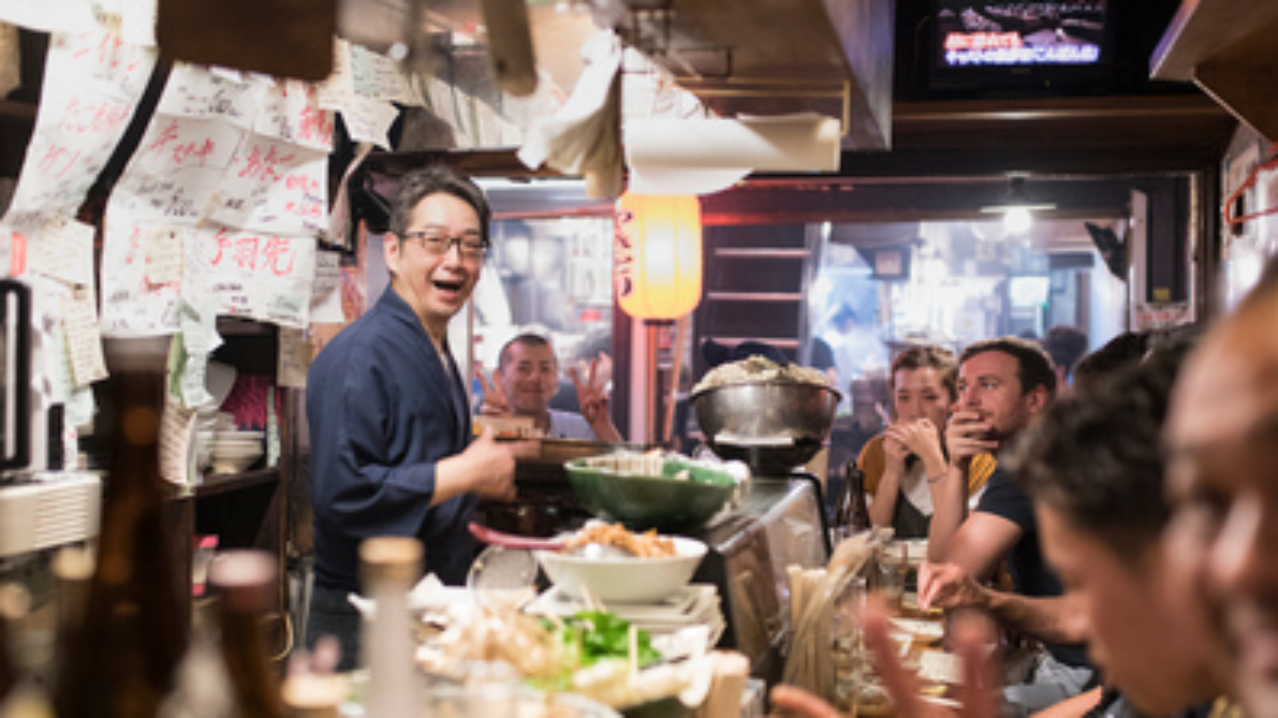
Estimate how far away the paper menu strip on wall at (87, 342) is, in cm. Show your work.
Opposite edges: (75, 287), (91, 384)
Actual span ≈ 29.8 cm
Span in pixels = sqrt((91 - 75)^2 + (384 - 287)^2) = 98 px
Focal length ≈ 1210 px
Depth = focal length * actual span / span in pixels = 1210 * 29.8 / 98 = 367.9 cm
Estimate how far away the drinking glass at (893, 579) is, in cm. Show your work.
Opposite edges: (891, 539), (895, 611)
Actual span ≈ 23.0 cm
Span in pixels = sqrt((895 - 891)^2 + (611 - 539)^2) = 72 px
Depth = focal length * actual span / span in pixels = 1210 * 23.0 / 72 = 386.5 cm
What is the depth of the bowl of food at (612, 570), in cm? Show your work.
Opposite edges: (541, 567), (707, 549)
Actual span ≈ 29.9 cm
Span in pixels = sqrt((707 - 541)^2 + (567 - 549)^2) = 167 px
Depth = focal length * actual span / span in pixels = 1210 * 29.9 / 167 = 216.6 cm
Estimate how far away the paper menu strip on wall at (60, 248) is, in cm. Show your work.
Opposite edges: (26, 252), (94, 252)
Actual span ≈ 20.0 cm
Span in pixels = 94 - 26 = 68 px
Depth = focal length * actual span / span in pixels = 1210 * 20.0 / 68 = 355.9 cm
